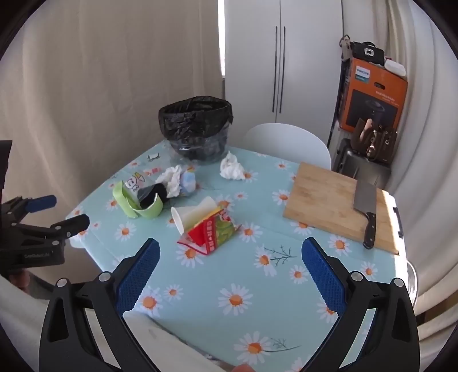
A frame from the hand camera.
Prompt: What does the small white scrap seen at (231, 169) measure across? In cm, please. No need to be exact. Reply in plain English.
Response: The breadth of the small white scrap seen at (231, 169) is about 6 centimetres.

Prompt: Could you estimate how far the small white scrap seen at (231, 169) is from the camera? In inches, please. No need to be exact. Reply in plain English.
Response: The small white scrap seen at (231, 169) appears at a camera distance of 20 inches.

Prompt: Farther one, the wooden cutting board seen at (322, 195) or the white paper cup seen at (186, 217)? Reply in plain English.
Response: Measured from the camera, the farther of the wooden cutting board seen at (322, 195) and the white paper cup seen at (186, 217) is the wooden cutting board.

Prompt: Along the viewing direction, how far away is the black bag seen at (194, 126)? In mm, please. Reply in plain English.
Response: The black bag seen at (194, 126) sits 451 millimetres from the camera.

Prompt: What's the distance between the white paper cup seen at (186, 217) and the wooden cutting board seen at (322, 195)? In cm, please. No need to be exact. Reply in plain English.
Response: Measured point to point, the white paper cup seen at (186, 217) and the wooden cutting board seen at (322, 195) are 35 centimetres apart.

